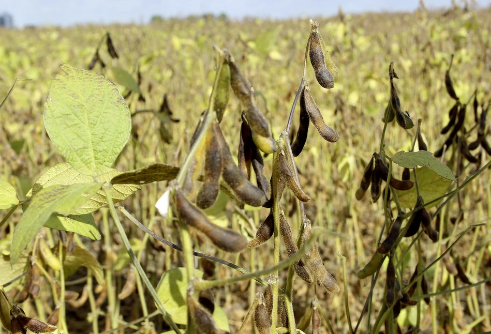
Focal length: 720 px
How far is the green leaf at (86,119) from where the picture was taken? That's 411 millimetres.
Judging by the image, how wide do you think the brown dried pod at (237,176) is? Maybe 9 millimetres.
What is the true length of the drooping pod at (248,100), not its size in pixels? I'd guess 44 millimetres.
Across, is the green leaf at (86,119) bigger than 110 millimetres? No.
need width of the plant stem at (180,248) 2 millimetres or so.
What's the span of the brown dried pod at (237,176) along its longest direction? Estimated 46 millimetres.
